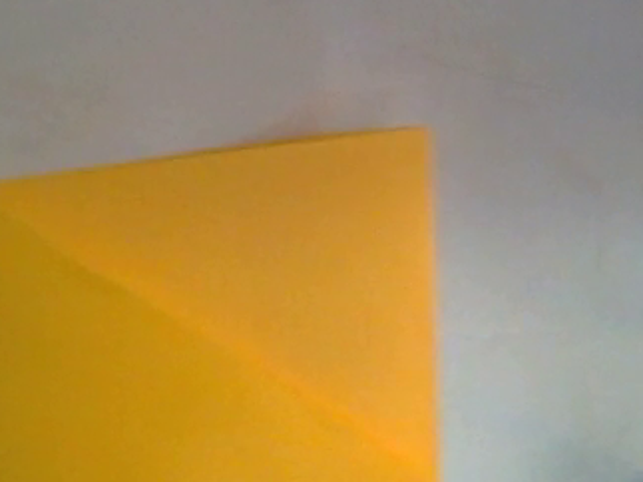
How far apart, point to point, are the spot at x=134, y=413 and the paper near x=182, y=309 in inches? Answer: 0.6
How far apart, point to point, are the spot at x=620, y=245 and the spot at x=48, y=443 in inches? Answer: 6.0
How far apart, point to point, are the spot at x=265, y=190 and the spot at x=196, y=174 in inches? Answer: 0.5
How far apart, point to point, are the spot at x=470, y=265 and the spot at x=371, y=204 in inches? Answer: 1.4
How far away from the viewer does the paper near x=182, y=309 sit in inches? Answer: 4.1
